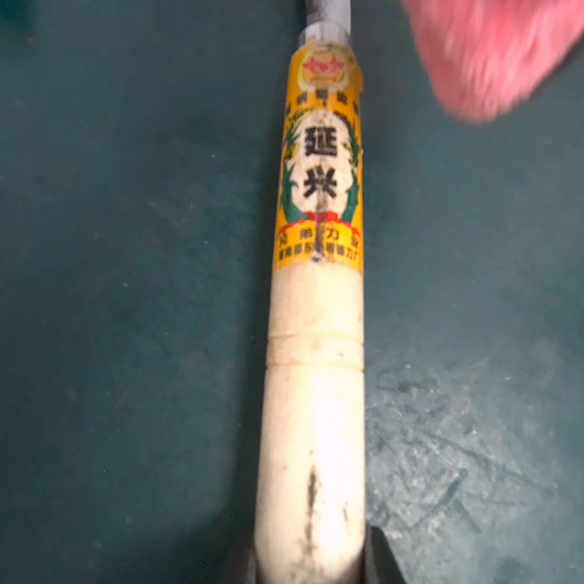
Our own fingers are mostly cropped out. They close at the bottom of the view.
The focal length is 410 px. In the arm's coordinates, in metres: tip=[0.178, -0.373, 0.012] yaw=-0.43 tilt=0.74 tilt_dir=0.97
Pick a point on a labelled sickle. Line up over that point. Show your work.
Labelled sickle: pixel (315, 354)
Spot straight below the gripper: (306, 559)
Gap right in the image: about -0.002 m
Gap up in the image: about 0.042 m
Image right, in the arm's axes = (cos(yaw), sin(yaw)) = (cos(-0.43), sin(-0.43)) = (0.909, -0.417)
Image up, in the arm's axes = (-sin(yaw), cos(yaw)) = (0.417, 0.909)
Move = gap right * image right + gap up * image up = -0.002 * (0.909, -0.417) + 0.042 * (0.417, 0.909) = (0.016, 0.039) m
New position = tip + move = (0.178, -0.373) + (0.016, 0.039) = (0.194, -0.334) m
Length of the move = sqrt(0.016^2 + 0.039^2) = 0.042 m
Lined up before moving (within 0.02 m)? 0.042 >= 0.02, so no
